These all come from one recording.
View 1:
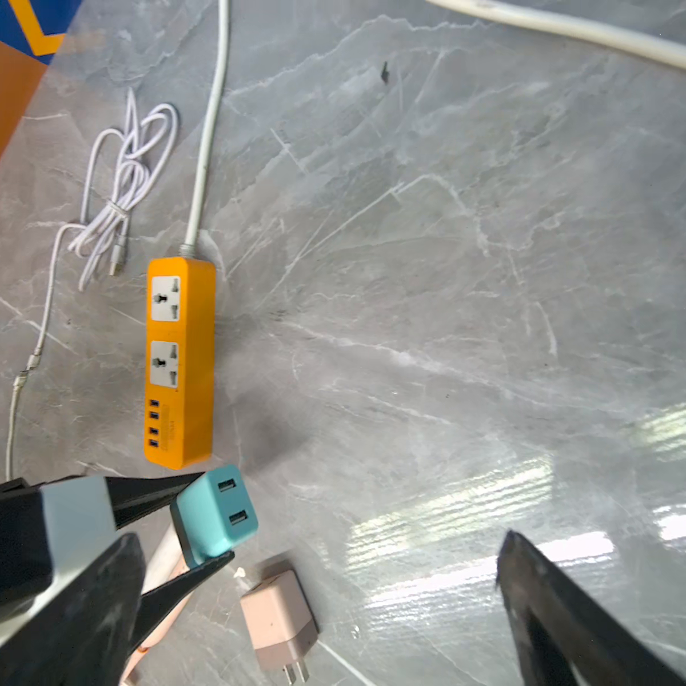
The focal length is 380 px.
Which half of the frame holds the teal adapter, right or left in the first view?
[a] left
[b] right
[a]
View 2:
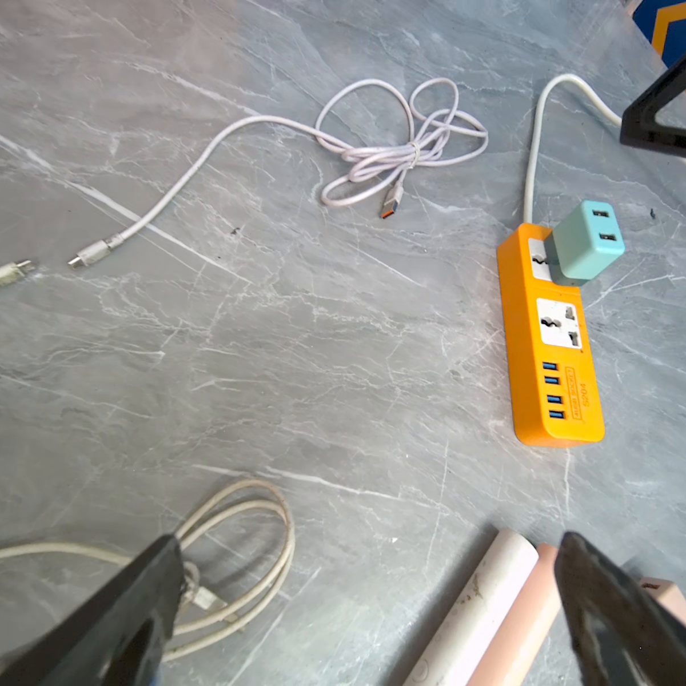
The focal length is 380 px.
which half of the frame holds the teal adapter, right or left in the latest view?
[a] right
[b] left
[a]
